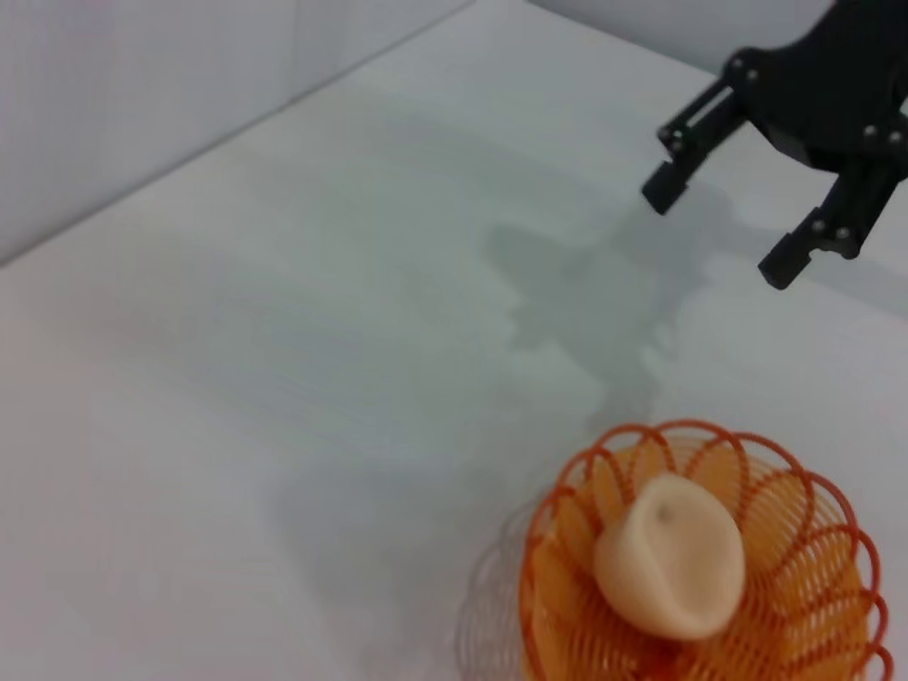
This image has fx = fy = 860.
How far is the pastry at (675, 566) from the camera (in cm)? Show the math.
Physical size ≈ 6.0 cm
Edge pixels: (627, 620), (726, 510)
Size in the image = √((726 - 627)² + (620 - 510)²) = 148 px
Depth = focal length × physical size / size in the image = 860 × 6.0 / 148 = 34.9 cm
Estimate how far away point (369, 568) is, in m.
0.359
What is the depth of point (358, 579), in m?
0.354
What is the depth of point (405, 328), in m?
0.478
